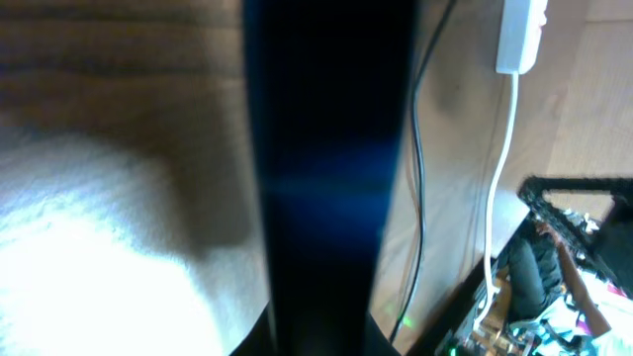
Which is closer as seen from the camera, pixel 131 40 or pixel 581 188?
pixel 131 40

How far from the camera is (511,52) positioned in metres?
0.33

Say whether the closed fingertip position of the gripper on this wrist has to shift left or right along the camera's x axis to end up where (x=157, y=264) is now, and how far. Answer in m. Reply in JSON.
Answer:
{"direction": "left", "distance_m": 0.068}

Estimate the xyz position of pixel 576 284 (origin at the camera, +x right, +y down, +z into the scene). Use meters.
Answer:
(1.278, 0.524, 1.580)

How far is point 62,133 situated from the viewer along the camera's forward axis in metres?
0.10

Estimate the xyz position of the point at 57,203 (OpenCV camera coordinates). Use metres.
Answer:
(-0.087, 0.008, 0.107)

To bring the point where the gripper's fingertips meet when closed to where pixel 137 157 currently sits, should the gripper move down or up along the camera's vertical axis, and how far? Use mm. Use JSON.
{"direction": "up", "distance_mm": 42}

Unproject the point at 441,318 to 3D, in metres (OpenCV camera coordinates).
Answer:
(0.175, 0.200, 0.455)

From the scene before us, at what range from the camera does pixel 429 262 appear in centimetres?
36.7

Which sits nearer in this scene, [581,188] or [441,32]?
[581,188]

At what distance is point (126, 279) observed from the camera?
0.13m

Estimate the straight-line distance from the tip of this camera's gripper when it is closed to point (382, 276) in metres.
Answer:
0.21

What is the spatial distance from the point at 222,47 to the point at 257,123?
0.04 m

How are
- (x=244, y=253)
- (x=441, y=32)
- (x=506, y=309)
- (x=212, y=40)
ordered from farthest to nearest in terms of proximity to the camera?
(x=506, y=309) > (x=441, y=32) > (x=244, y=253) > (x=212, y=40)

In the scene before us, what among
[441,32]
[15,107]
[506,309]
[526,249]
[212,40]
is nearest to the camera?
[15,107]

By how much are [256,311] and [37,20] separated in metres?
0.10

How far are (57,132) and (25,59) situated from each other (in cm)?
2.2

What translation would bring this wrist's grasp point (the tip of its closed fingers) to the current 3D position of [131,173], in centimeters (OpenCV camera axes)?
(-7.0, -3.6, 2.5)

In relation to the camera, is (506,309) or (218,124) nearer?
(218,124)

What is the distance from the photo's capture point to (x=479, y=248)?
50.7 cm

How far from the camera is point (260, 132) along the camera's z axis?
15.9 cm

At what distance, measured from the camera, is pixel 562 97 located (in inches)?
25.49

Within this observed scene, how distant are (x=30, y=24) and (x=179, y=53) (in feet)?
0.14

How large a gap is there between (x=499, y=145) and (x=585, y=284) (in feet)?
5.39

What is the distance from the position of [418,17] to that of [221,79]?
159 millimetres

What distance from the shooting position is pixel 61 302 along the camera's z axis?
0.12m

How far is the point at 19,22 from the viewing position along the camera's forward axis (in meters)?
0.09
